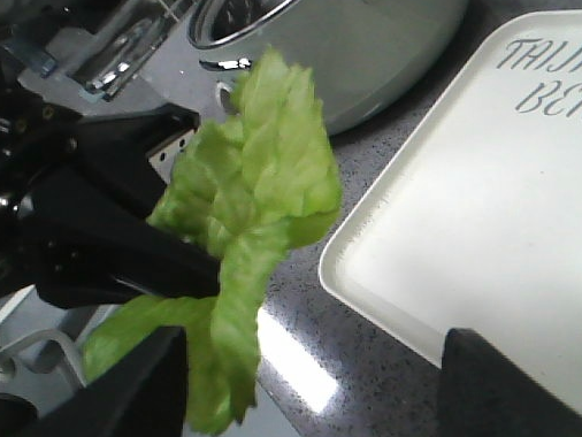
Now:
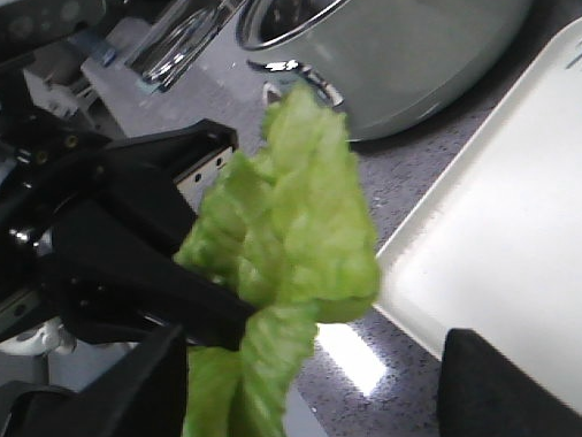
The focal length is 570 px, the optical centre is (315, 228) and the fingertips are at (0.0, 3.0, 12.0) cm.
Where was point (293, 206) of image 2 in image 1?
[263, 156]
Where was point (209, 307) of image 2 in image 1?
[181, 262]
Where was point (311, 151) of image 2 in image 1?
[281, 103]
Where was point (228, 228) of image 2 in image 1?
[198, 189]
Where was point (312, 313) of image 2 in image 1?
[284, 227]
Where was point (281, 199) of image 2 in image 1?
[252, 152]
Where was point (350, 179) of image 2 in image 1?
[315, 123]
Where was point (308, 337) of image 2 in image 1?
[282, 246]
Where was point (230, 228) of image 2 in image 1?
[201, 189]
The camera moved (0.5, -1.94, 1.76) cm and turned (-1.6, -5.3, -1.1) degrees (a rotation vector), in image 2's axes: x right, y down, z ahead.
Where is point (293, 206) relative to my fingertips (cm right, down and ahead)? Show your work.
Same point in image 1: (263, 156)
Lens distortion: small
With the camera's turn undone = (263, 156) rotated by (1.6, 5.3, 1.1) degrees = (317, 140)
Disparity in y = 140 - 206 = -66 px
Pixels from centre = 140 - 228 = -88 px
Depth = (focal length · move down - pixels from centre · move ahead) / disparity = (570 · (-1.94) - (-88) · 1.76) / (-66) = (-1105.8 - (-154.88)) / (-66) = -950.92 / (-66) = 14.4 cm
Right of the camera = (x - centre x) · depth / focal length = (293 - 315) · 14.4 / 570 = -0.6 cm
Down from the camera = (y - centre y) · depth / focal length = (206 - 228) · 14.4 / 570 = -0.6 cm
From the fingertips = (right, down, depth) - fingertips = (-0.6, -0.6, 14.4) - (0.0, 3.0, 12.0) = (-0.6, -3.6, 2.4) cm
Would closing now pinch that exact spot? no
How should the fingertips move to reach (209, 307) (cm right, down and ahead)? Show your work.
Same point in image 1: (181, 262)
Lens distortion: small
With the camera's turn undone = (181, 262) rotated by (1.6, 5.3, 1.1) degrees = (235, 244)
Disparity in y = 244 - 307 = -63 px
Pixels from centre = 244 - 228 = 16 px
Depth = (focal length · move down - pixels from centre · move ahead) / disparity = (570 · (-1.94) - 16 · 1.76) / (-63) = (-1105.8 - 28.16) / (-63) = -1133.96 / (-63) = 18.0 cm
Right of the camera = (x - centre x) · depth / focal length = (209 - 315) · 18.0 / 570 = -3.3 cm
Down from the camera = (y - centre y) · depth / focal length = (307 - 228) · 18.0 / 570 = 2.5 cm
From the fingertips = (right, down, depth) - fingertips = (-3.3, 2.5, 18.0) - (0.0, 3.0, 12.0) = (-3.3, -0.5, 6.0) cm
Would closing now pinch that exact spot? no
